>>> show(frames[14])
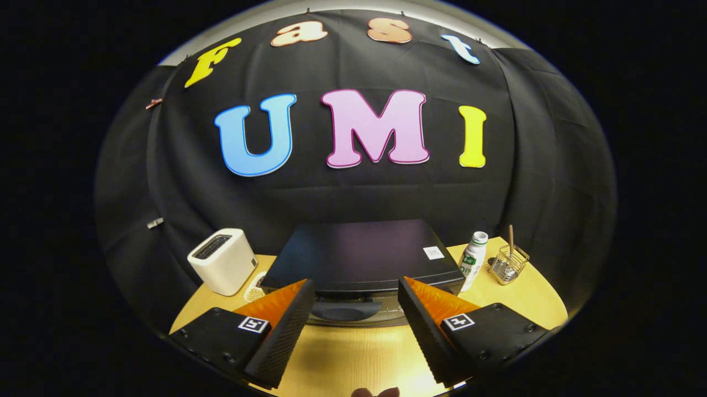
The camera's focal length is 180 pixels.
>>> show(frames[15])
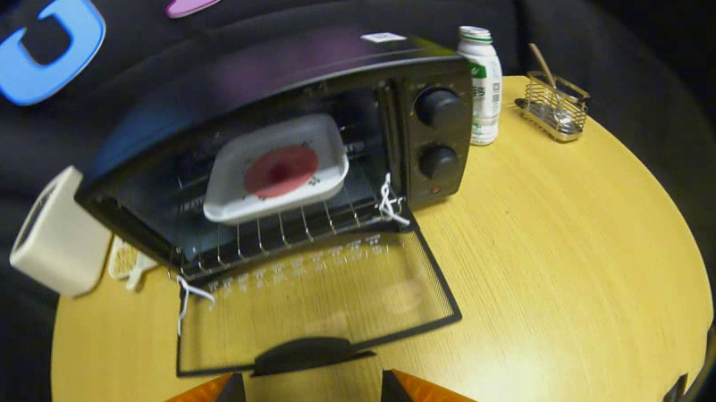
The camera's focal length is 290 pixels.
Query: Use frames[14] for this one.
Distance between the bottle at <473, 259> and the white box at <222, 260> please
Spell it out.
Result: sixty-one centimetres
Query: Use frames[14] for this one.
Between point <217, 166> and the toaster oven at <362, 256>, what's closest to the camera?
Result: the toaster oven at <362, 256>
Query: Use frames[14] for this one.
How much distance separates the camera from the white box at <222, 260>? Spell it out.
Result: thirty-five centimetres
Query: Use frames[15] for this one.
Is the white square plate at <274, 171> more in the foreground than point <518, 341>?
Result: nope
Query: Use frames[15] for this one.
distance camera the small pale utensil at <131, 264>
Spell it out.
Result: thirty-one centimetres
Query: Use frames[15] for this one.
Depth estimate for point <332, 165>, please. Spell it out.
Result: twenty-eight centimetres
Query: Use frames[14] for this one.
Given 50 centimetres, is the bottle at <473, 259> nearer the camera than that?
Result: yep
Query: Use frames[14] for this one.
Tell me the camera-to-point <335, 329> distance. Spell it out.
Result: thirty-one centimetres
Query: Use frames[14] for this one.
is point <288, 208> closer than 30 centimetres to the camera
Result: nope
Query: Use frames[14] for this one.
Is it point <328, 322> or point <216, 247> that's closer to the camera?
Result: point <328, 322>
